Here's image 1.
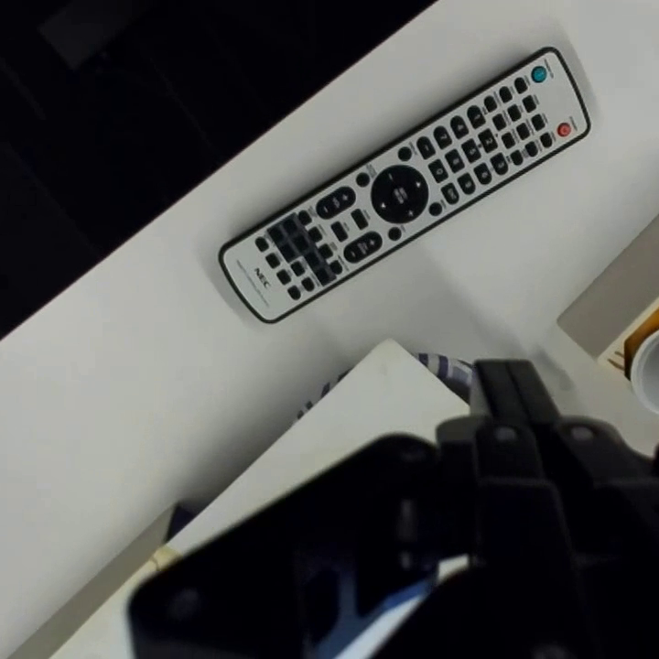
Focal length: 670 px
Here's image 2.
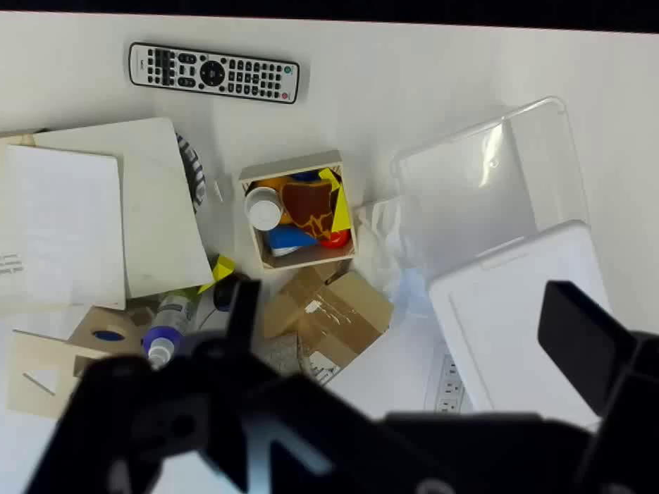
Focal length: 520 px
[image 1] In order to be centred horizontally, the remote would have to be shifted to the left.
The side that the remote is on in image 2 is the left.
